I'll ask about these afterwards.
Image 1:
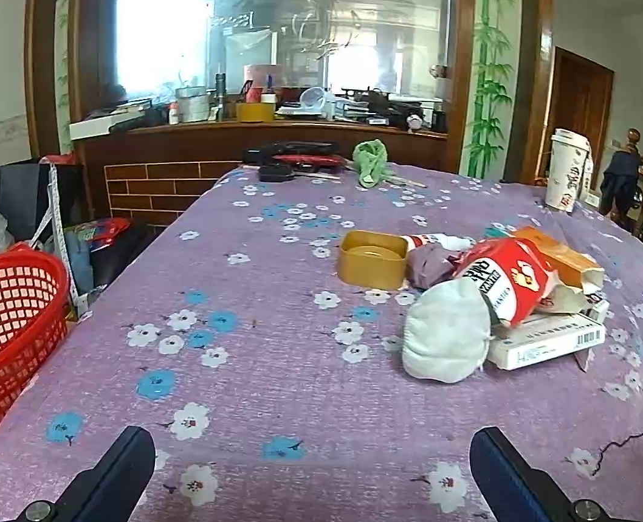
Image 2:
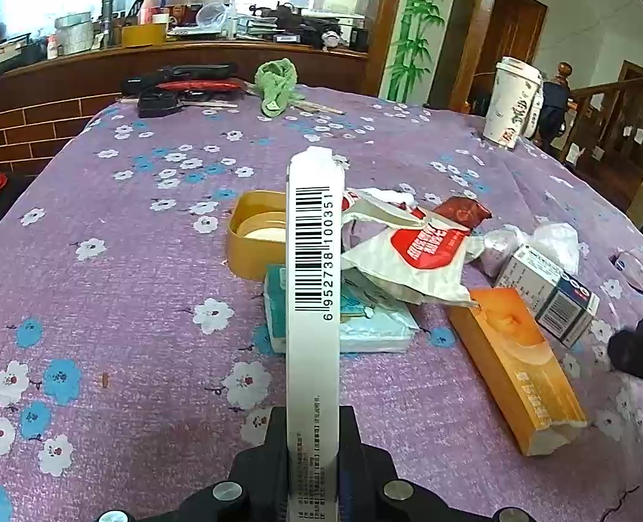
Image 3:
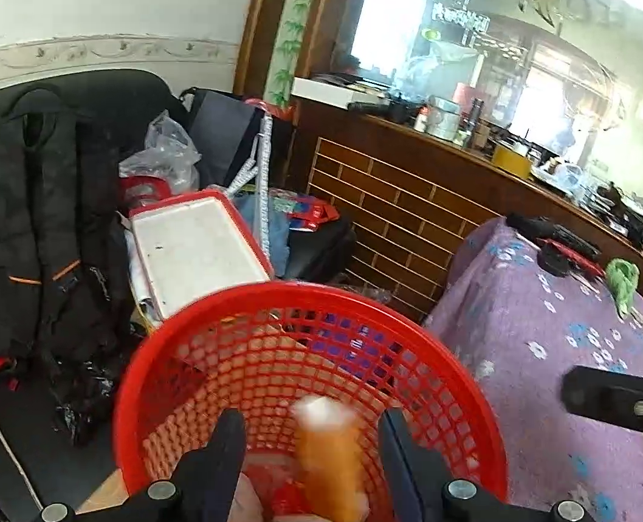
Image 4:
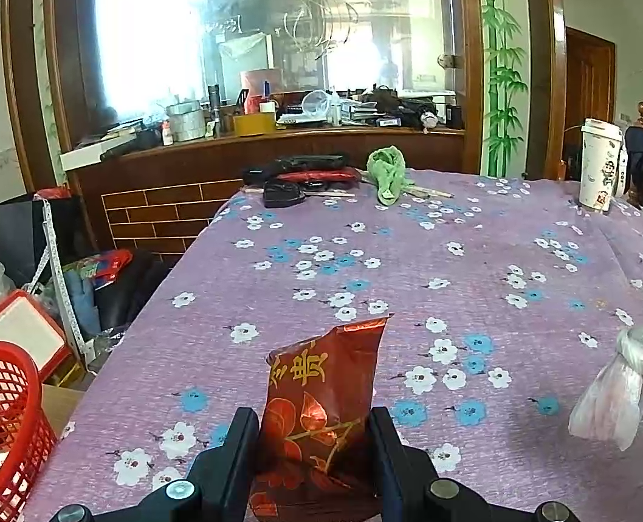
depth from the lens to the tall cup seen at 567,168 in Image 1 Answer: 0.66 metres
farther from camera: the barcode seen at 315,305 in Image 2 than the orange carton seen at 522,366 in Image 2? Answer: No
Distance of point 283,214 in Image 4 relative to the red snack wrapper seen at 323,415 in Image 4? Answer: 0.48 metres
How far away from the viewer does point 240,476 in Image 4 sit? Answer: 0.08 metres
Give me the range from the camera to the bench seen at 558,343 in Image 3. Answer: 0.35 metres
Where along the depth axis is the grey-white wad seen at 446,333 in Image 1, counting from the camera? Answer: 0.21 metres
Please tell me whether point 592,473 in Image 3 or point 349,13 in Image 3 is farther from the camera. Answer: Point 349,13 in Image 3
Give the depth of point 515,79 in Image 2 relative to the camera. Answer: 0.57 metres
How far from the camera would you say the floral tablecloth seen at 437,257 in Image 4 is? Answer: 0.40 metres
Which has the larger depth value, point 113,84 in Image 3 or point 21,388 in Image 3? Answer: Point 113,84 in Image 3
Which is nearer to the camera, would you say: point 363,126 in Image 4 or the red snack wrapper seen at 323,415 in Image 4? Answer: The red snack wrapper seen at 323,415 in Image 4
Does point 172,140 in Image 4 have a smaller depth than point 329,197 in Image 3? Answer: Yes
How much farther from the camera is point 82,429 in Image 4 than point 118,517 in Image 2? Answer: 0.14 metres
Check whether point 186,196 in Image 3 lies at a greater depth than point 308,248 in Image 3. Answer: No
